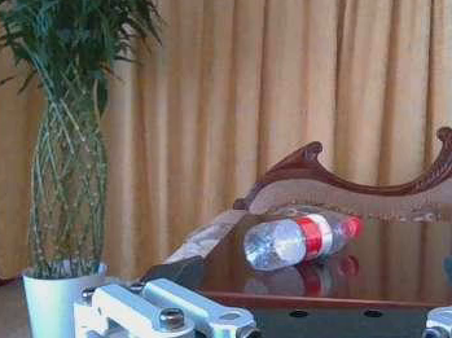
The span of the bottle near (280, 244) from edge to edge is 6 centimeters.
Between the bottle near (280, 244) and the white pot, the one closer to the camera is the bottle.
